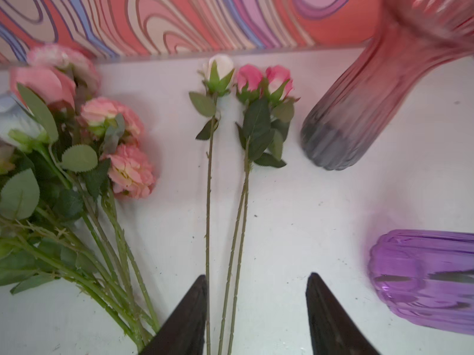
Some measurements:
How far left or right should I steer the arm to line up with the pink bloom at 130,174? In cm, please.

left by 15.4 centimeters

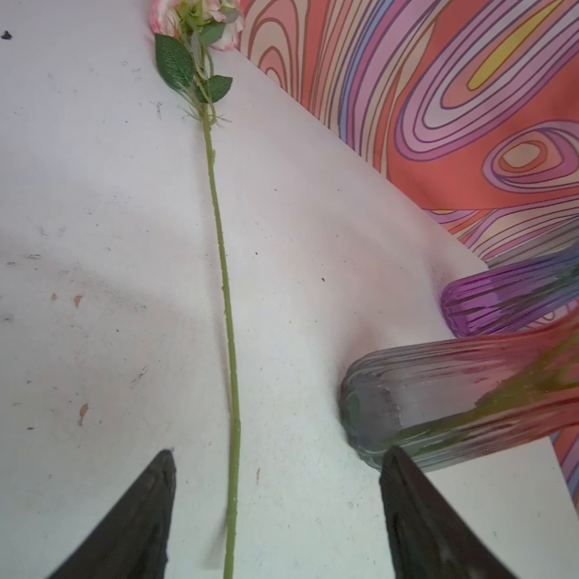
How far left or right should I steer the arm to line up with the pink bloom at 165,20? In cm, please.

left by 10.9 centimeters

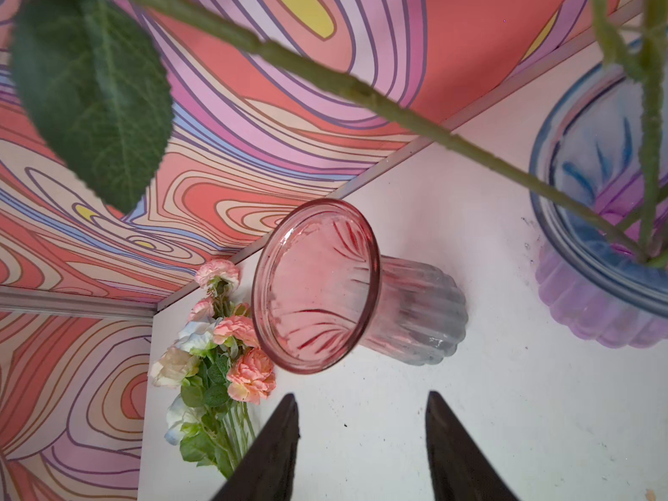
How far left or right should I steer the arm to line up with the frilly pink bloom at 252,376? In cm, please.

left by 14.9 centimeters

